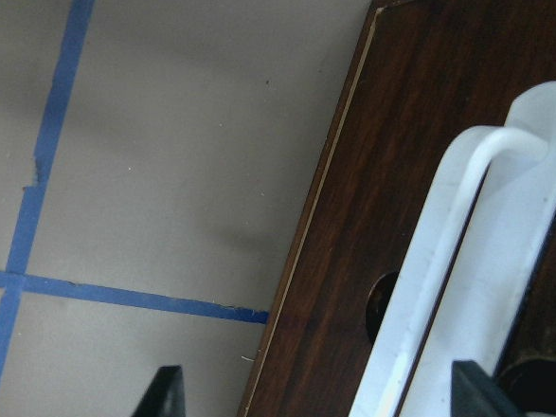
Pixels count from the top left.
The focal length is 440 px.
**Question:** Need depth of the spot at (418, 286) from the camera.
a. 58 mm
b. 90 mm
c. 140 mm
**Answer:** c. 140 mm

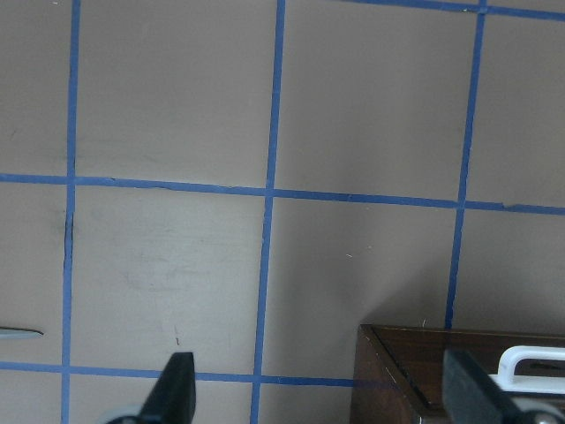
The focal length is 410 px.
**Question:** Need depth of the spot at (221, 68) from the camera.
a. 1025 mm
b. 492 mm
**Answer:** b. 492 mm

